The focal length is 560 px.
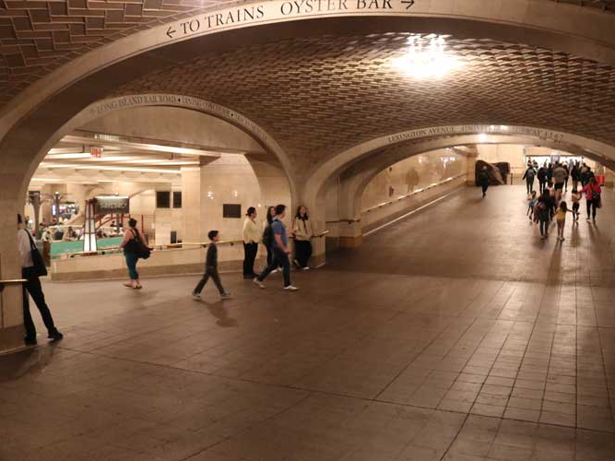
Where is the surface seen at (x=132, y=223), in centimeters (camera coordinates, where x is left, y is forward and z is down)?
(341, 1094, -13)

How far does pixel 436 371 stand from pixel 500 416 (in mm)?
1241

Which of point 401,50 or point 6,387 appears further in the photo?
point 401,50

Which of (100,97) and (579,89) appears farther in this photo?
(579,89)

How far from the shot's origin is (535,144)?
19262 millimetres

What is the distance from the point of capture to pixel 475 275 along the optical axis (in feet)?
41.3

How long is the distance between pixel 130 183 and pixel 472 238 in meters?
20.3

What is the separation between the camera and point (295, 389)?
560cm

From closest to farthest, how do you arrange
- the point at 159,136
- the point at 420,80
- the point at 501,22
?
1. the point at 501,22
2. the point at 420,80
3. the point at 159,136

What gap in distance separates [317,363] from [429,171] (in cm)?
2214

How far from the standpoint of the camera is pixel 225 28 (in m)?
5.62

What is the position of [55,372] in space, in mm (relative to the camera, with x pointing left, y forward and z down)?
(2736, 6101, 1538)

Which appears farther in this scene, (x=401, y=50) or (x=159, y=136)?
(x=159, y=136)

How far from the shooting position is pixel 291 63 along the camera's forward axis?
28.1 feet

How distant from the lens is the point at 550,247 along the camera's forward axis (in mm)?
15585

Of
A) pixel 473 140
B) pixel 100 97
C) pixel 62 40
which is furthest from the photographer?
pixel 473 140

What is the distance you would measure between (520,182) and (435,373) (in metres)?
33.0

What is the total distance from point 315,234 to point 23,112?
29.6 feet

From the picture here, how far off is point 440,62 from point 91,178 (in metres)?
22.8

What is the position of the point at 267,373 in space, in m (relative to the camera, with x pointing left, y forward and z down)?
(0.43, 6.05, 1.55)

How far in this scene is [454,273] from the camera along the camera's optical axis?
12898 mm

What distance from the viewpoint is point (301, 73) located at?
919 cm

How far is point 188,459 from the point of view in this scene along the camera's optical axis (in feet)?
13.5
